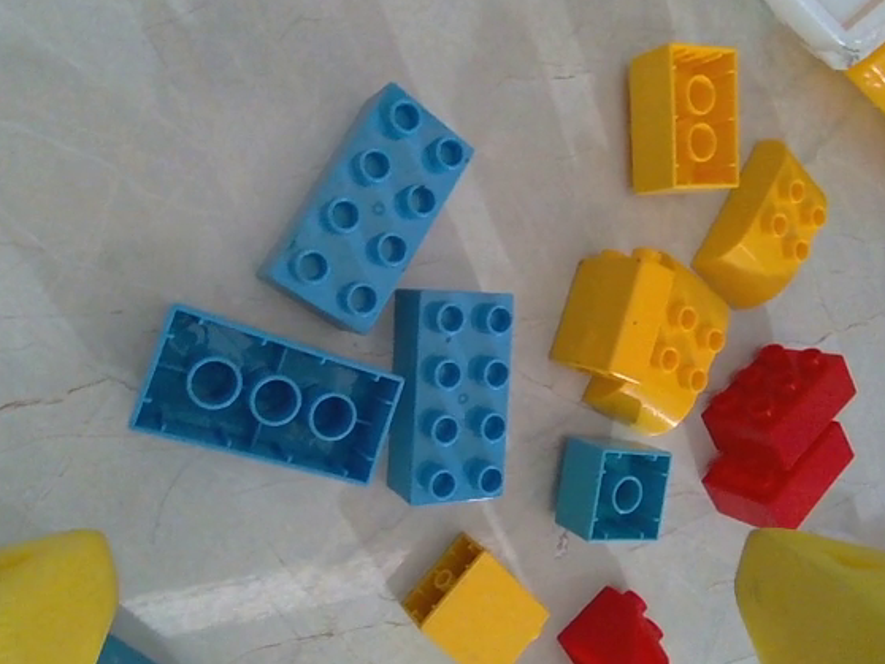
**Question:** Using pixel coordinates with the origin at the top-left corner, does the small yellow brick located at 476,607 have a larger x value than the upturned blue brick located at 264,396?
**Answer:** yes

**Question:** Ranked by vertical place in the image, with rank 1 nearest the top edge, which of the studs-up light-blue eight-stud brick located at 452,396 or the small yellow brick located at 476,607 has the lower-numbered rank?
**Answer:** the studs-up light-blue eight-stud brick

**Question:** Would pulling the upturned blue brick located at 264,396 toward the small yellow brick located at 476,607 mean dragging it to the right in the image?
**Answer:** yes

